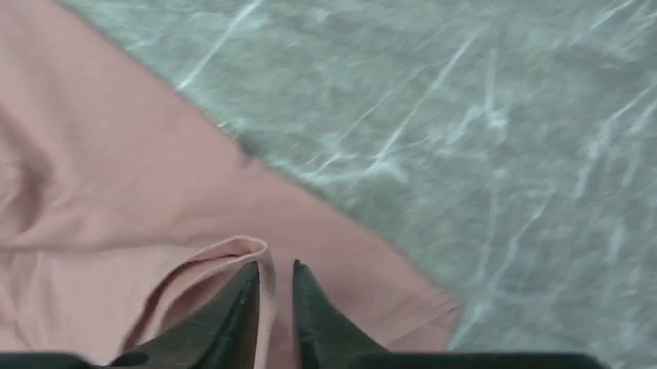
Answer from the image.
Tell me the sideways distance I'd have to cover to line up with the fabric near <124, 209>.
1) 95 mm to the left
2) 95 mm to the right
1) 95 mm to the left

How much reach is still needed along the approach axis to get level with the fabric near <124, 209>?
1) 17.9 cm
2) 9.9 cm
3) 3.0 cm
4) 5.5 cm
2) 9.9 cm

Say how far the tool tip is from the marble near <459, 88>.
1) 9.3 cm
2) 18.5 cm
2) 18.5 cm

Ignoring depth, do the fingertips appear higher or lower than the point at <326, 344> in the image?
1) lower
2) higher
2) higher

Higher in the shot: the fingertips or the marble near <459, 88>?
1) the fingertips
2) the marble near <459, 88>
2) the marble near <459, 88>

